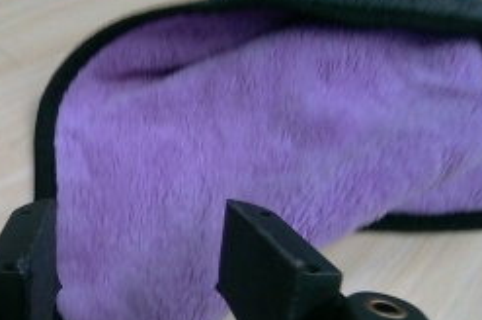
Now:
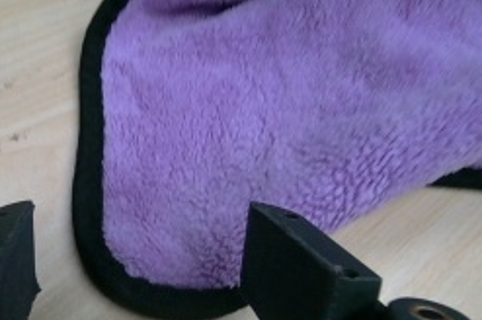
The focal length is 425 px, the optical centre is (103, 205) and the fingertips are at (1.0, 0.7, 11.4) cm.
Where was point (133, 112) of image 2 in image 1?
[84, 177]
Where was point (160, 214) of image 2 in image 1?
[108, 276]
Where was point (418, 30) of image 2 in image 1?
[337, 91]
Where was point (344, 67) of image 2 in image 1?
[274, 127]
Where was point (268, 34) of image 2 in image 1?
[206, 97]
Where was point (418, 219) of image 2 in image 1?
[347, 263]
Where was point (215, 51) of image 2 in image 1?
[159, 115]
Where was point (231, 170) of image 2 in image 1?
[172, 231]
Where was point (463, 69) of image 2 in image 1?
[373, 128]
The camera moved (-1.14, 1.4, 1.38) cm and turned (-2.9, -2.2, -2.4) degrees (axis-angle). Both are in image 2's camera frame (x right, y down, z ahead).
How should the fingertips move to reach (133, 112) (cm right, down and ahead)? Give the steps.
Same point in image 1: (84, 177)
Lens distortion: small
Without the rotation = (84, 177) rotated by (2.9, 2.2, 2.4) degrees = (102, 155)
Shift in y = 155 − 112 = 43 px
Pixels from centre = 155 − 205 = -50 px
Depth = (focal length × move down − pixels from centre × move ahead) / shift = (425 × 1.4 − (-50) × 1.38) / 43 = (595 − (-69)) / 43 = 664 / 43 = 15.4 cm
Right of the camera = (x − centre x) × depth / focal length = (133 − 103) × 15.4 / 425 = 1.1 cm
Down from the camera = (y − centre y) × depth / focal length = (112 − 205) × 15.4 / 425 = -3.4 cm
From the fingertips = (right, down, depth) − fingertips = (1.1, -3.4, 15.4) − (1.0, 0.7, 11.4) = (0.1, -4.1, 4.0) cm
Between the fingers? no
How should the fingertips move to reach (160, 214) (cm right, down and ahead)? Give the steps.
Same point in image 1: (108, 276)
Lens distortion: small
Without the rotation = (108, 276) rotated by (2.9, 2.2, 2.4) degrees = (122, 255)
Shift in y = 255 − 214 = 41 px
Pixels from centre = 255 − 205 = 50 px
Depth = (focal length × move down − pixels from centre × move ahead) / shift = (425 × 1.4 − 50 × 1.38) / 41 = (595 − 69) / 41 = 526 / 41 = 12.8 cm
Right of the camera = (x − centre x) × depth / focal length = (160 − 103) × 12.8 / 425 = 1.7 cm
Down from the camera = (y − centre y) × depth / focal length = (214 − 205) × 12.8 / 425 = 0.3 cm
From the fingertips = (right, down, depth) − fingertips = (1.7, 0.3, 12.8) − (1.0, 0.7, 11.4) = (0.7, -0.4, 1.4) cm
Between the fingers? no
